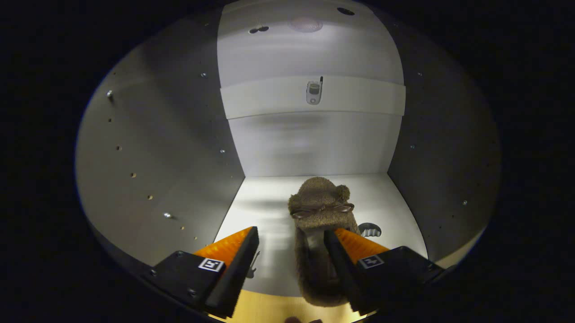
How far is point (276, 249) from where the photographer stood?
173 millimetres

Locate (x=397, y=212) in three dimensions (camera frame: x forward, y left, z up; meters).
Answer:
(0.192, -0.183, -0.089)

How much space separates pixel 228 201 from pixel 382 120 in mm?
330

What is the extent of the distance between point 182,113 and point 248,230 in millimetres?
180

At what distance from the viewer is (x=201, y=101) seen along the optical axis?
0.552 feet

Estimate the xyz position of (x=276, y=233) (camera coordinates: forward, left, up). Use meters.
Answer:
(0.197, 0.022, -0.111)

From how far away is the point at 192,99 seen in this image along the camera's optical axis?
14.9cm

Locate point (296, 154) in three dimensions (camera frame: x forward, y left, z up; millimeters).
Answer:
(280, -11, 27)

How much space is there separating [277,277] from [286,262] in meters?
0.029

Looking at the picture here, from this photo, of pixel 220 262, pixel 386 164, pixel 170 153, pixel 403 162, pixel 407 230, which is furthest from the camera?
pixel 386 164

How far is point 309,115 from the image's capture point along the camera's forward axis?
230 mm

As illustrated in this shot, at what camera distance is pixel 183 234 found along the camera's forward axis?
131mm

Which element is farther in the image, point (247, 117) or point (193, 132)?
point (247, 117)

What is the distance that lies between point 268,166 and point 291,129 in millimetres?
102

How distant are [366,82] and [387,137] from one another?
126mm

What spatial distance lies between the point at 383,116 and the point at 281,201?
255 mm

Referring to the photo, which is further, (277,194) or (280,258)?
(277,194)

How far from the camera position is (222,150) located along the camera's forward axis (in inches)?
9.26

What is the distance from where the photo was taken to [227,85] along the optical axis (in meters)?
0.202

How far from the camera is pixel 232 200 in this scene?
0.863ft

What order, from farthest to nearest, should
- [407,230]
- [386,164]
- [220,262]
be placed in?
[386,164] → [407,230] → [220,262]

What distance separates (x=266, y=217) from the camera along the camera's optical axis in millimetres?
223

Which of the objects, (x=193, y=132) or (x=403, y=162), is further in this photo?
(x=403, y=162)
